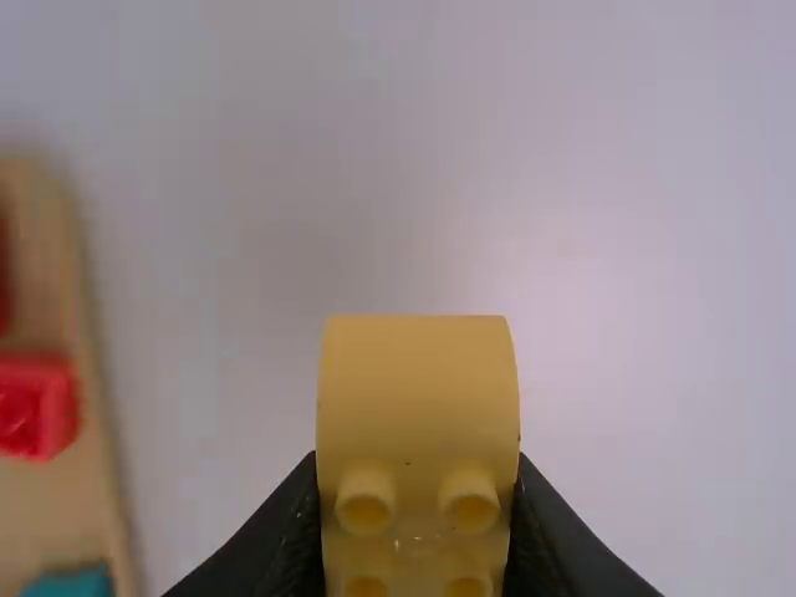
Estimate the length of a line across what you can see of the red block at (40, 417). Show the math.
Physical size ≈ 4.2 cm
Endpoints: (40, 351), (40, 460)
Size in the image = 460 - 351 = 109 px
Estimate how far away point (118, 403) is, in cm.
19.2
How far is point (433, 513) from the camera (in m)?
0.074
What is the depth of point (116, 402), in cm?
19.1
